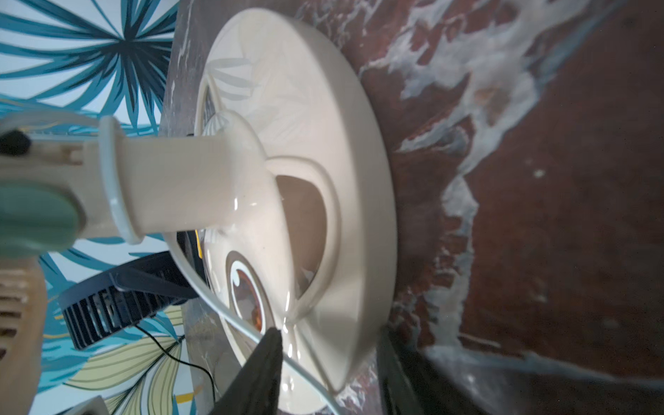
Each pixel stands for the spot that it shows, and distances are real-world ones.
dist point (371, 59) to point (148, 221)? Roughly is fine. 11 cm
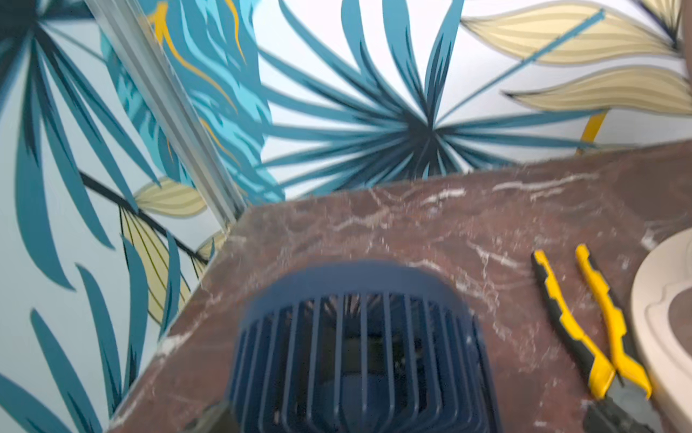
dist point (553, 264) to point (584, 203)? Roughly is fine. 9 cm
